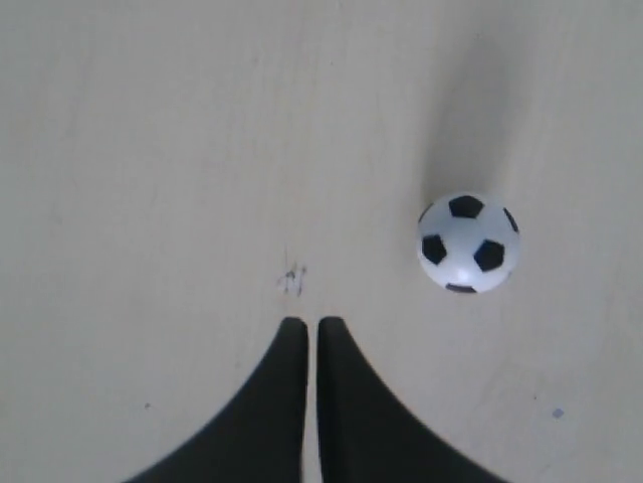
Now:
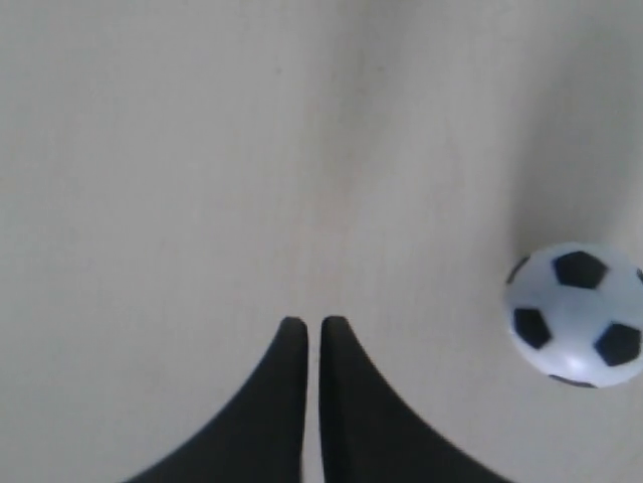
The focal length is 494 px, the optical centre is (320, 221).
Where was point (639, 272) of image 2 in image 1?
[504, 209]
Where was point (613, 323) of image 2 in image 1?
[486, 240]
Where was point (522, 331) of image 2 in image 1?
[427, 252]
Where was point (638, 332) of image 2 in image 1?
[503, 247]
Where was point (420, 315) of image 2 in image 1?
[354, 251]
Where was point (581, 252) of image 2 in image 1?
[467, 196]
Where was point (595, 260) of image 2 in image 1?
[476, 199]
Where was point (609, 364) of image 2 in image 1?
[483, 270]
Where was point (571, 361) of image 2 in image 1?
[459, 271]
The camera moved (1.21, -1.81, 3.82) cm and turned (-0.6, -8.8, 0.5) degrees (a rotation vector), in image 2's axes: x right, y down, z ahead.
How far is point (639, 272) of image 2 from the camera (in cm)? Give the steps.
Match in image 1: (504, 209)
Lens distortion: small
With the camera's turn undone = (504, 209) rotated by (0.6, 8.8, -0.5) degrees = (596, 201)
Disparity in y = 201 - 272 = -71 px
Pixels from centre = 201 - 221 = -20 px
Depth = (focal length * move down - pixels from centre * move ahead) / disparity = (494 * (-1.81) - (-20) * 3.82) / (-71) = (-894.14 - (-76.4)) / (-71) = -817.74 / (-71) = 11.5 cm
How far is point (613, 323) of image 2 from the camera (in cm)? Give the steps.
Match in image 1: (486, 240)
Lens distortion: small
With the camera's turn undone = (486, 240) rotated by (0.6, 8.8, -0.5) degrees = (576, 234)
Disparity in y = 234 - 323 = -89 px
Pixels from centre = 234 - 221 = 13 px
Depth = (focal length * move down - pixels from centre * move ahead) / disparity = (494 * (-1.81) - 13 * 3.82) / (-89) = (-894.14 - 49.66) / (-89) = -943.8 / (-89) = 10.6 cm
